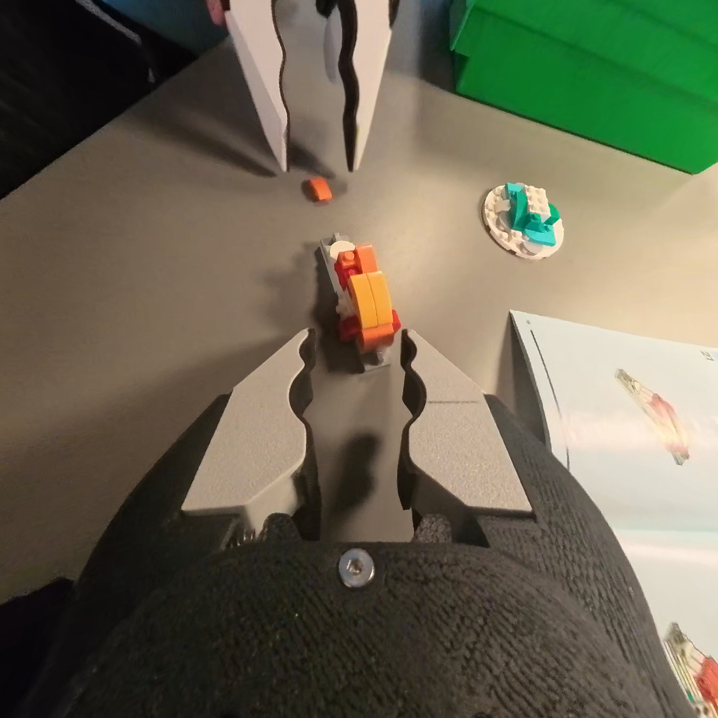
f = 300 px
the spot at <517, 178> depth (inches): 9
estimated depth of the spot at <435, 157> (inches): 9
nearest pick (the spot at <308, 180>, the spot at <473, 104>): spot at <308, 180>
